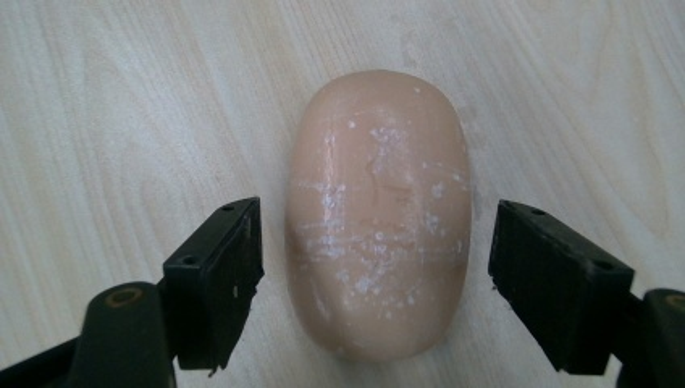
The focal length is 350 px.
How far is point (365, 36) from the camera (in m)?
0.131
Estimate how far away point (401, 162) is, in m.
0.102
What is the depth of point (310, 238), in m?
0.103
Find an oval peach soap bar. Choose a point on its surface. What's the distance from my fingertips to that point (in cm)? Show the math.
Where the fingertips would meet: at (369, 214), depth ≈ 11.2 cm
Oval peach soap bar: at (378, 204), depth ≈ 10.1 cm
Ahead = object depth - fingertip depth = 10.1 - 11.2 = -1.1 cm
Right of the fingertips ≈ 0.2 cm
Down from the fingertips ≈ -0.3 cm
Total distance = √(ahead² + right² + down²) = √((-1.1)² + 0.2² + (-0.3)²) = 1.2 cm
